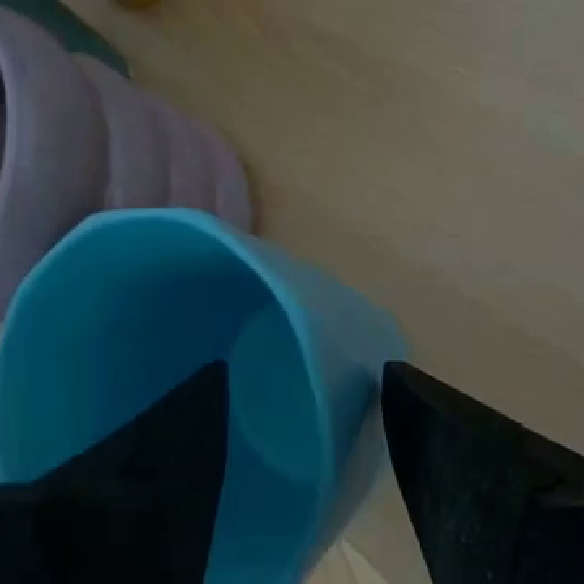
Prompt: Determine whether the blue mug at pixel [161, 292] lies to the right or left of the gripper in image coordinates.
Response: left

Prompt: is the lavender mug at pixel [13, 137] on the left or right of the robot's hand in this shot?
Response: left

Prompt: Should the blue mug at pixel [161, 292] go down or up in the frame in order to reach the lavender mug at pixel [13, 137]?
Response: up

